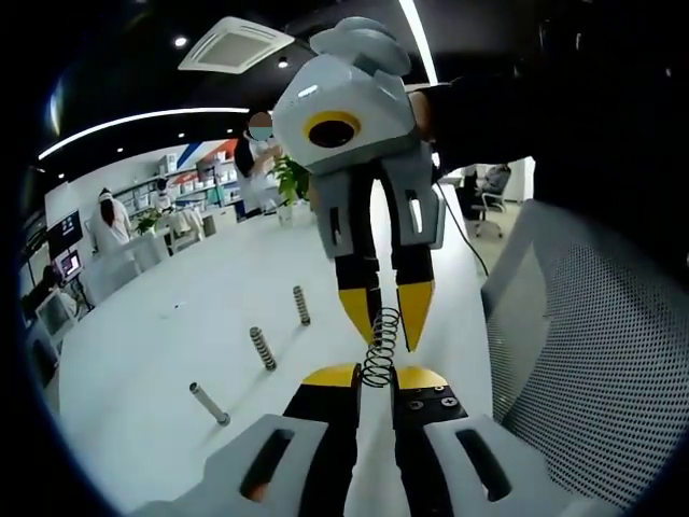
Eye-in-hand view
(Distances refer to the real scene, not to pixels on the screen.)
the spot at (317, 87) distance from the spot at (459, 397) = 255 millimetres
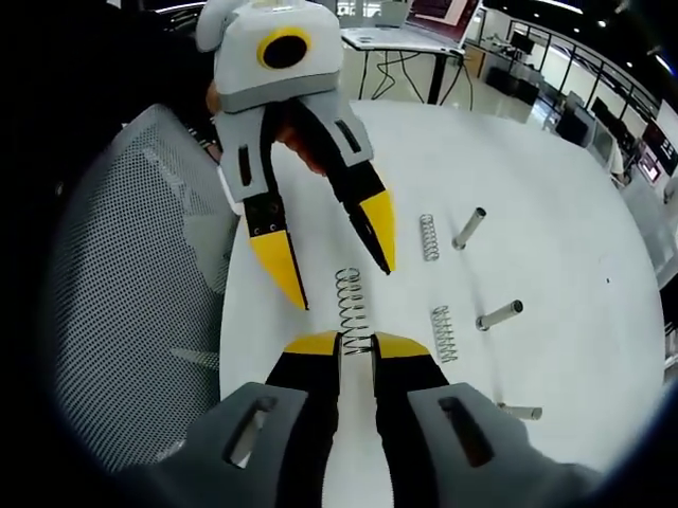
the steel spring @ (351, 304) distance from the spot at (287, 140) = 151 millimetres
